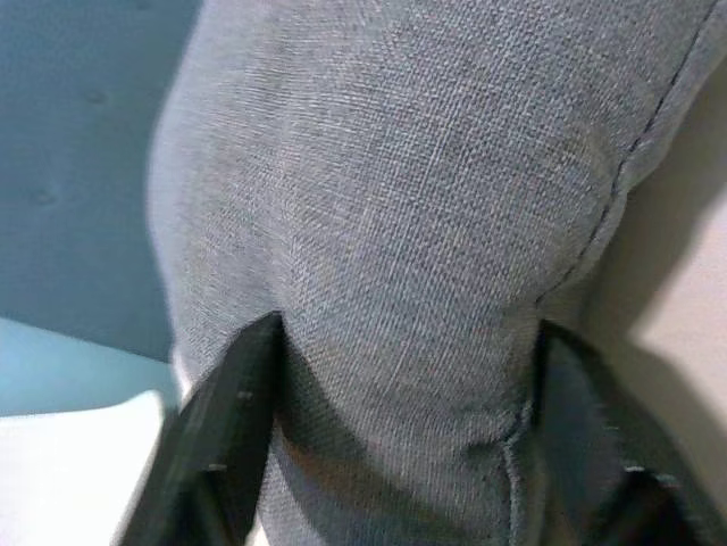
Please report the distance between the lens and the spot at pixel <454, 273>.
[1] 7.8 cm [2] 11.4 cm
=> 1
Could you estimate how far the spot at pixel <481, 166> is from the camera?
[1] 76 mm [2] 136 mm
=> 1
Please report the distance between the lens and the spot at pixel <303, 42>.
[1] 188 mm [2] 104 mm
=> 2
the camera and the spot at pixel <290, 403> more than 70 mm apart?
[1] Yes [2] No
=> 1
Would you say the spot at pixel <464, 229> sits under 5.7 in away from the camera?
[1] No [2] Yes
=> 2
